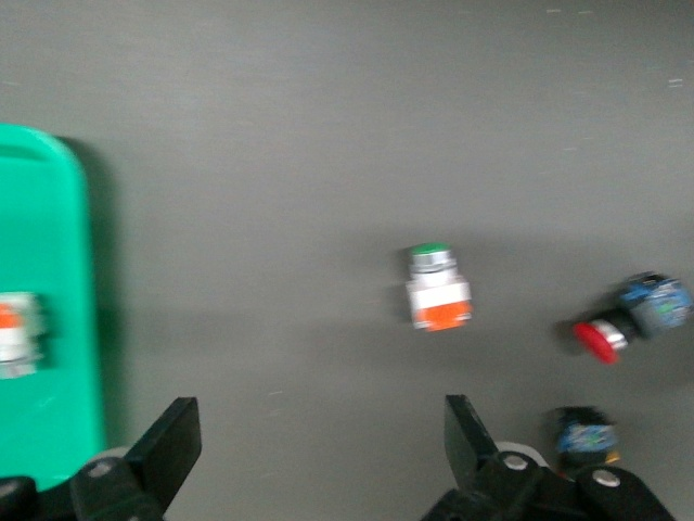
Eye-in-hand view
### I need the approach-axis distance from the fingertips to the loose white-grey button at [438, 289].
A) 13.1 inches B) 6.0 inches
B)

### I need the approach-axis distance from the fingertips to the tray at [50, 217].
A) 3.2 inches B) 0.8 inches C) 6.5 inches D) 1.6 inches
C)

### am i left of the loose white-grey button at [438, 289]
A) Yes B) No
A)

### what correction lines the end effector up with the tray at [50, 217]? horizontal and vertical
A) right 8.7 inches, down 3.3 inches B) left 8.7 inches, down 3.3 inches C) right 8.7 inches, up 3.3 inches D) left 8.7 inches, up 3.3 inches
D)

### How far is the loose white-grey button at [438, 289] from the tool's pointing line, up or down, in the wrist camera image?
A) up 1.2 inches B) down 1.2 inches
A)

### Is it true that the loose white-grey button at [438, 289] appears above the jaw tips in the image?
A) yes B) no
A)

